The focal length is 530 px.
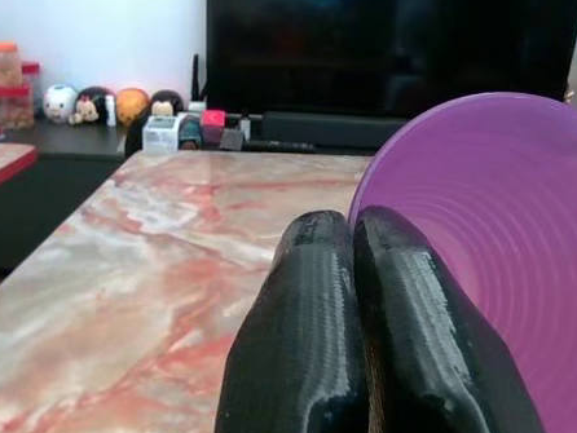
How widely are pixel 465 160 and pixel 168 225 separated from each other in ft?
1.543

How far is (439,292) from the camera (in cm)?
6.7

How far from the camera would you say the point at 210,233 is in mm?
553

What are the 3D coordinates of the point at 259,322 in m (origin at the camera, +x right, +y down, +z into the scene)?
(-0.004, 0.014, 0.069)

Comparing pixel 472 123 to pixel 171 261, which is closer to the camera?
pixel 472 123

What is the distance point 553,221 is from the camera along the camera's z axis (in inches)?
5.23

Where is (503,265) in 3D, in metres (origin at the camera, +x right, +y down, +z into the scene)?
(0.062, 0.014, 0.149)

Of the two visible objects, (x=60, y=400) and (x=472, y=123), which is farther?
(x=60, y=400)

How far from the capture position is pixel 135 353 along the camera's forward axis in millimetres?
368

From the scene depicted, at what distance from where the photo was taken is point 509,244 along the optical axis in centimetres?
14.6

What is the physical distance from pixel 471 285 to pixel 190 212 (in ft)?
1.575

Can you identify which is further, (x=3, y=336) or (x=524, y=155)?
(x=3, y=336)

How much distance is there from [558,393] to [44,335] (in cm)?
35.9

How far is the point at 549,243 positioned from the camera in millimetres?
136

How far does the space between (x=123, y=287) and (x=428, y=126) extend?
384 mm

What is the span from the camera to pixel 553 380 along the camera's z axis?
123 millimetres

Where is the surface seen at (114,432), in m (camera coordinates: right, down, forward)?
(-0.098, 0.122, 0.302)

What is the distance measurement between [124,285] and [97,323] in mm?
57

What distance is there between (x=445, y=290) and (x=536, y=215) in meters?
0.083

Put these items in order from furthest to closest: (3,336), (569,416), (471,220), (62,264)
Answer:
(62,264), (3,336), (471,220), (569,416)

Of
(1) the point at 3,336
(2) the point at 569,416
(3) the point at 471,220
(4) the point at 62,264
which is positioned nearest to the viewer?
(2) the point at 569,416

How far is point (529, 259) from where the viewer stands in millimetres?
142

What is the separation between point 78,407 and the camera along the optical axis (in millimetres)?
320
